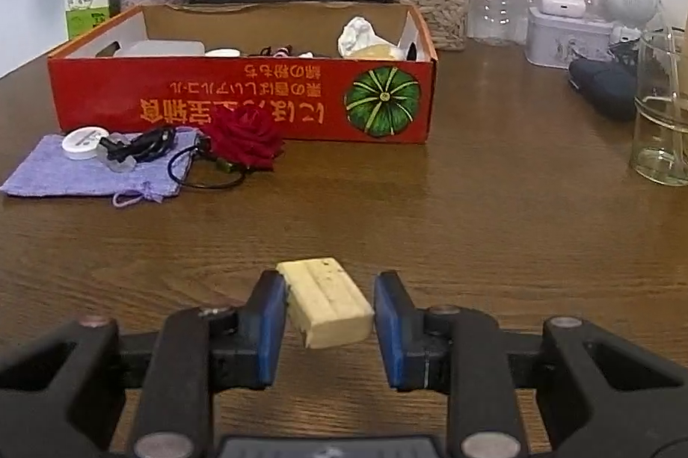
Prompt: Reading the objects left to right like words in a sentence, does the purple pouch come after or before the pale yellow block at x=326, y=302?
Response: before

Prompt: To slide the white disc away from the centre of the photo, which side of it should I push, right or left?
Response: right

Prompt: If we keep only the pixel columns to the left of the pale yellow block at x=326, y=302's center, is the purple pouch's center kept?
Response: yes

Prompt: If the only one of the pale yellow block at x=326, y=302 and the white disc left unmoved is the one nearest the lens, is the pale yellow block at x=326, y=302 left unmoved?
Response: yes

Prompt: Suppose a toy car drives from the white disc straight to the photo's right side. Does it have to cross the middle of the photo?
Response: yes

